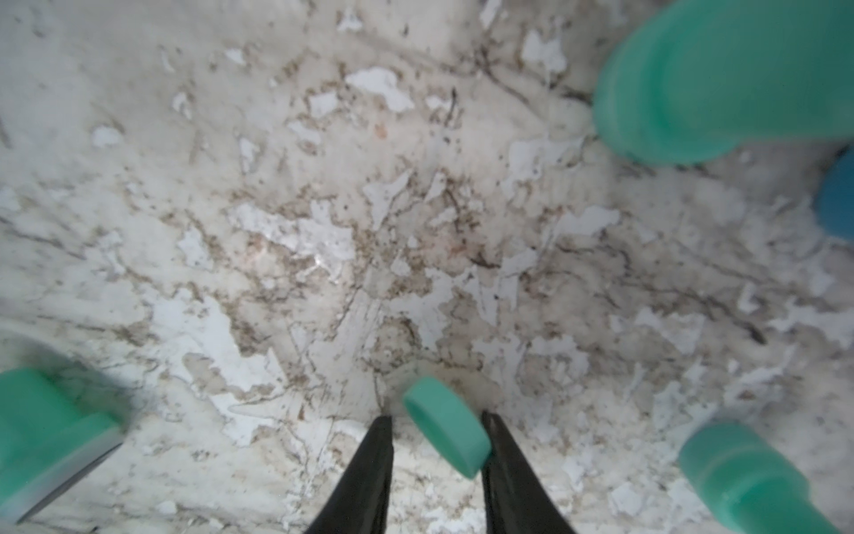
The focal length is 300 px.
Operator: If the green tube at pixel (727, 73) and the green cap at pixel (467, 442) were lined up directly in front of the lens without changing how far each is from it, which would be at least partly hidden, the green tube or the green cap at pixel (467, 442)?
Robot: the green cap
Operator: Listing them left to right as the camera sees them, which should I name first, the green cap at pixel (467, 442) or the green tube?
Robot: the green cap
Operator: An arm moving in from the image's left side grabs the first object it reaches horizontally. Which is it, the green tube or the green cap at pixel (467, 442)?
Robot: the green cap
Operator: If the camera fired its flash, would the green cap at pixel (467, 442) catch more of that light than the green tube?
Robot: no
